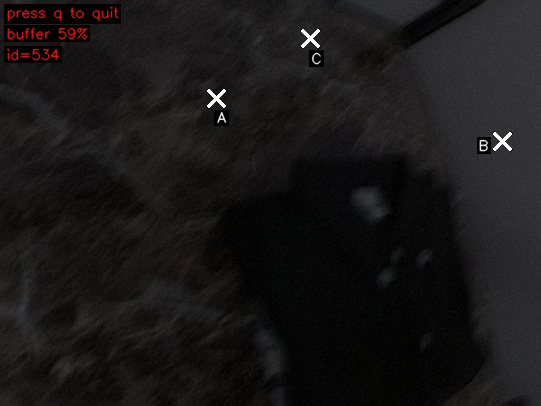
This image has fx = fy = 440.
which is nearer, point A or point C Point A.
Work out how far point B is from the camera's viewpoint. 67.1 cm.
